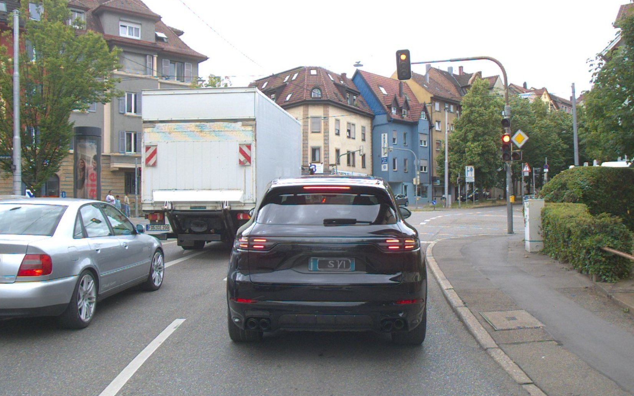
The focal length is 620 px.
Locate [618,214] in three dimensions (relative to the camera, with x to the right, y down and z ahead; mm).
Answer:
(4455, 237, 9189)

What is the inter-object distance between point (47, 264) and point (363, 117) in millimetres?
72352

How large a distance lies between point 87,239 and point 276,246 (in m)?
2.71

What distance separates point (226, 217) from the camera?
43.2 ft

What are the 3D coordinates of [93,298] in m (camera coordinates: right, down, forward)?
(-2.53, 1.08, 7.08)

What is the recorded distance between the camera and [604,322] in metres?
6.66

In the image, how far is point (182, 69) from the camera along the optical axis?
189 ft

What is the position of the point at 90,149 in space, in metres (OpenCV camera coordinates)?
(-12.28, -2.53, 33.75)

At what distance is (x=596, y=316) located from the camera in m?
6.86

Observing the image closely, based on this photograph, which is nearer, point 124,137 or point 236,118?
point 236,118

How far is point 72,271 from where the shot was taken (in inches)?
255

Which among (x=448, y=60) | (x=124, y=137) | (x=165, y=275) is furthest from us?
(x=124, y=137)

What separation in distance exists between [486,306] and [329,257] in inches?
120

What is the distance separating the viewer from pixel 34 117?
102 feet

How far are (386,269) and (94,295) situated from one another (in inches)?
135

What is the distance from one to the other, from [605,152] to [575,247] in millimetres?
8032

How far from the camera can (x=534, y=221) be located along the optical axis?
42.5 feet

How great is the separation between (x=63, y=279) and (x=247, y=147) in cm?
709

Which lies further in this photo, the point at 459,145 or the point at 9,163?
the point at 459,145

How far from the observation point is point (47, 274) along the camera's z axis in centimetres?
612

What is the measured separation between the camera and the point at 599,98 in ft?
56.3

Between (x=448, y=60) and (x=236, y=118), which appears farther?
(x=448, y=60)

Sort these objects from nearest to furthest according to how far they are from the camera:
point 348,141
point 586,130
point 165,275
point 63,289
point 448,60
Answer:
point 63,289 → point 165,275 → point 586,130 → point 448,60 → point 348,141
